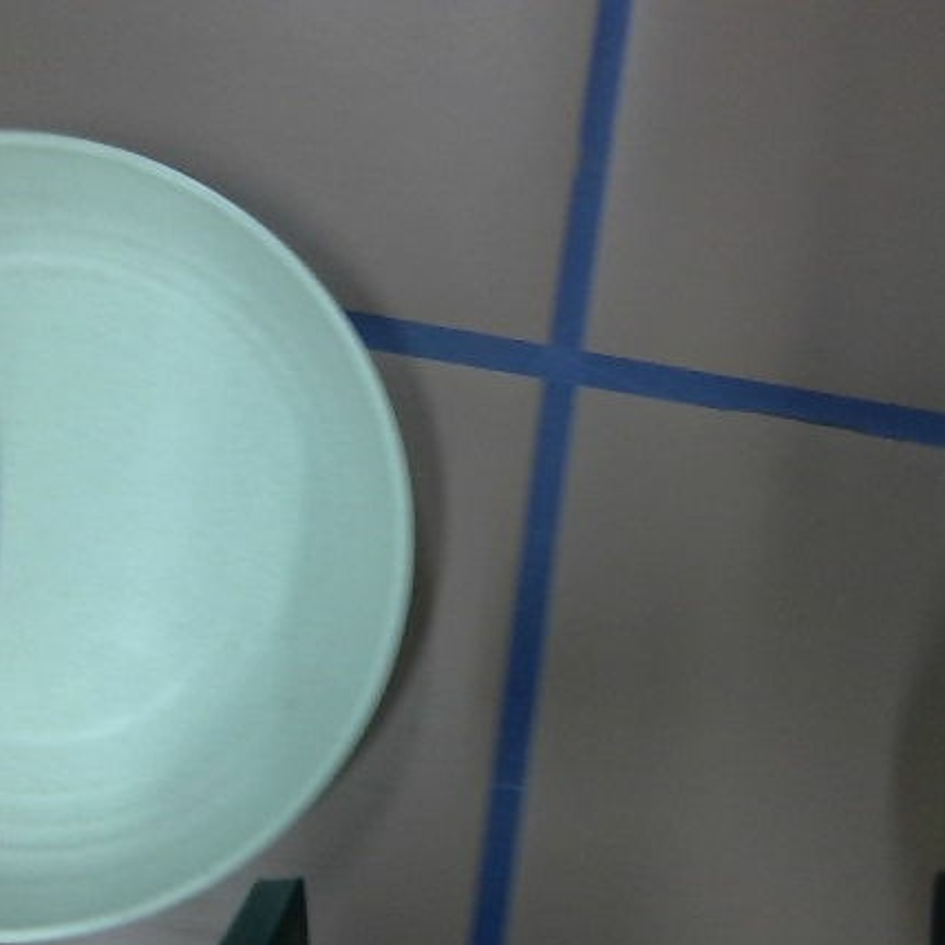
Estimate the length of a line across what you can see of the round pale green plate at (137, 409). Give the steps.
Real span ≈ 19.4 cm
Edge pixels: (115, 151), (115, 924)
Span in the image = 924 - 151 = 773 px
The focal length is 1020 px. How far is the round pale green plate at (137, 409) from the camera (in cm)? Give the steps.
Depth = focal length * real span / span in the image = 1020 * 19.4 / 773 = 25.6 cm
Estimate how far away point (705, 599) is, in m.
0.275
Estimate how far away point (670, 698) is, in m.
0.274
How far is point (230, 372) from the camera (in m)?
0.273
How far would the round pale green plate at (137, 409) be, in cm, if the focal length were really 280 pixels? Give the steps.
Depth = focal length * real span / span in the image = 280 * 19.4 / 773 = 7.0 cm
